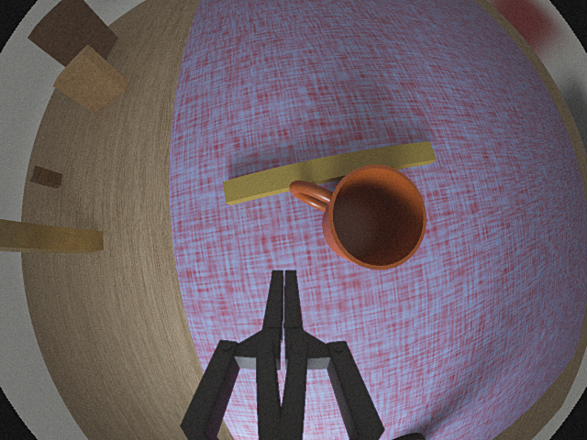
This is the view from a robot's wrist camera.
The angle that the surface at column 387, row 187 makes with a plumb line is 0 degrees.
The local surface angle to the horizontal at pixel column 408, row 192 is 90 degrees.
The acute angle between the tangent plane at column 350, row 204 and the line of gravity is 90 degrees.
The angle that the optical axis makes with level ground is 83 degrees.
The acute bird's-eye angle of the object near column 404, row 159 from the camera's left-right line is 12 degrees.
